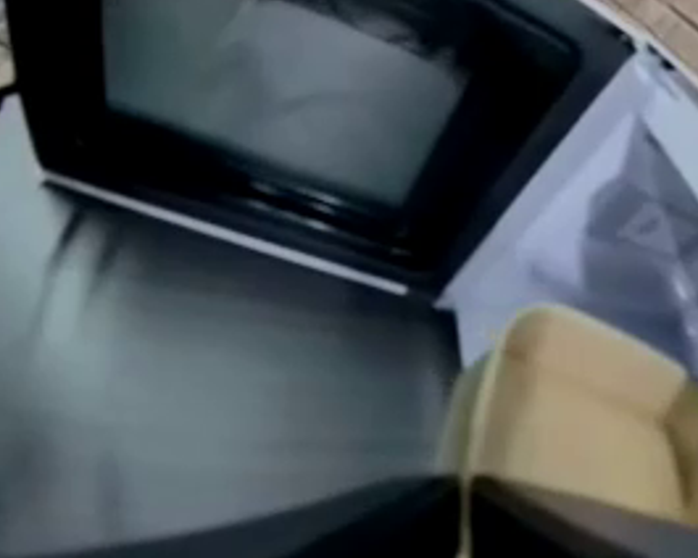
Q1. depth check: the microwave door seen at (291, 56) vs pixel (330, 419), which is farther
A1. Pixel (330, 419) is more distant.

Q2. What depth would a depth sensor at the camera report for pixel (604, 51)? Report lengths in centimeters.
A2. It's roughly 14.6 cm from the lens.

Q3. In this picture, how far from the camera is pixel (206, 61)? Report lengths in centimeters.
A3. 21.9 cm from the camera.

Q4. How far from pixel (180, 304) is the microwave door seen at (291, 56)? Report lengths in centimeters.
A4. Around 17.4 cm.

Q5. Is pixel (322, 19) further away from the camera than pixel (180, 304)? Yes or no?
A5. no

